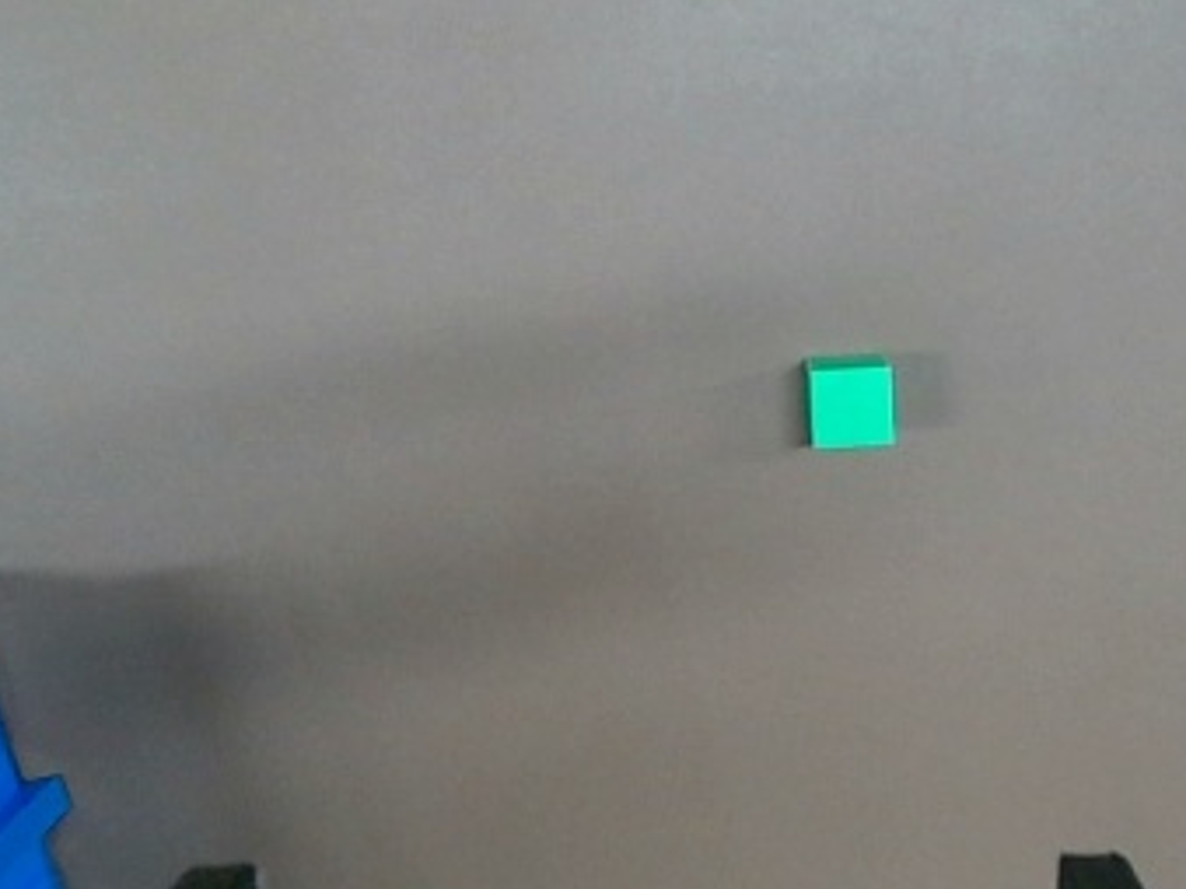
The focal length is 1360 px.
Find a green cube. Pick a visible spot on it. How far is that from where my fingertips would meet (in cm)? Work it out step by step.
Where the fingertips would meet: pixel (660, 883), depth ≈ 16.4 cm
Green cube: pixel (848, 386), depth ≈ 58.2 cm
Ahead = object depth - fingertip depth = 58.2 - 16.4 = 41.8 cm
Right of the fingertips ≈ 5.3 cm
Down from the fingertips ≈ -6.1 cm
Total distance = √(ahead² + right² + down²) = √(41.8² + 5.3² + (-6.1)²) = 42.6 cm
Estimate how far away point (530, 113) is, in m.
0.59
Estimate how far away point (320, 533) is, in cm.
62.6
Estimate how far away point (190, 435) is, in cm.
61.6
